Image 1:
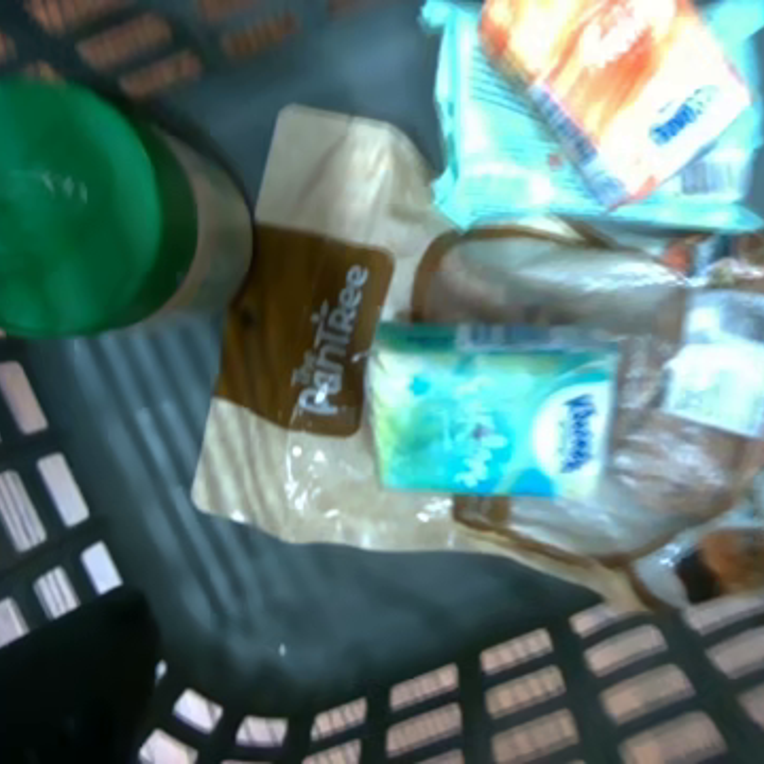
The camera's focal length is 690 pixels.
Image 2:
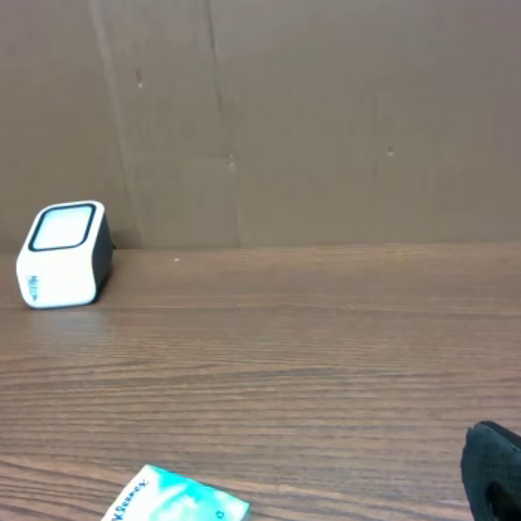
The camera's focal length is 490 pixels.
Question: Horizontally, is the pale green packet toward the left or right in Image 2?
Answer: left

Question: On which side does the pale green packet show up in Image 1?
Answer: right

